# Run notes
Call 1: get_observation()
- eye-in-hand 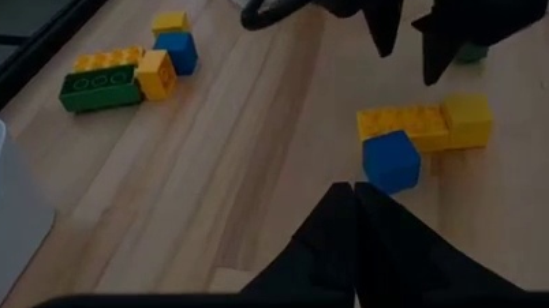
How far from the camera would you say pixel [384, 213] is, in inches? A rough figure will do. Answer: ~3 in
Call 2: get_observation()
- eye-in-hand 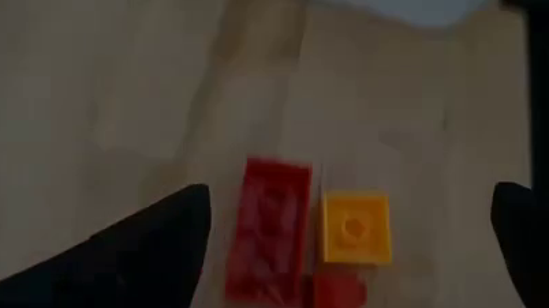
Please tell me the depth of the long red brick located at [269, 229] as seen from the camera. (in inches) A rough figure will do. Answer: ~8 in
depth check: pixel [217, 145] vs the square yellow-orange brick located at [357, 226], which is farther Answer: pixel [217, 145]
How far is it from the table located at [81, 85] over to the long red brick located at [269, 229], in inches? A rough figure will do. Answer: ~5 in
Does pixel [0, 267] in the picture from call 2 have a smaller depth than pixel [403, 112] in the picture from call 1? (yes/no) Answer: yes
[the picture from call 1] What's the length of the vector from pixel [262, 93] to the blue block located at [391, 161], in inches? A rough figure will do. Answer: ~6 in
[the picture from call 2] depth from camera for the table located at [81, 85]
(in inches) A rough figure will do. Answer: ~9 in
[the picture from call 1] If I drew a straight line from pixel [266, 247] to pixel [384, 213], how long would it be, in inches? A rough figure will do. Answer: ~8 in
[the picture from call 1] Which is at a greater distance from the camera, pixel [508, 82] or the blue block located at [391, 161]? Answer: pixel [508, 82]
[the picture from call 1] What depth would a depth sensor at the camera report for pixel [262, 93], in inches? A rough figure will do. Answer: ~15 in
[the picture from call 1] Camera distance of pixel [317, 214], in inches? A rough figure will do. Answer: ~3 in
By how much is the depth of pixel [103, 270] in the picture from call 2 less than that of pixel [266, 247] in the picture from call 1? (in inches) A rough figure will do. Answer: 9 in
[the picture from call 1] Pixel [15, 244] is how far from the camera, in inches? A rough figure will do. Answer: ~11 in
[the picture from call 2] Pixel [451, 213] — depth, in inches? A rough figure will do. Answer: ~9 in
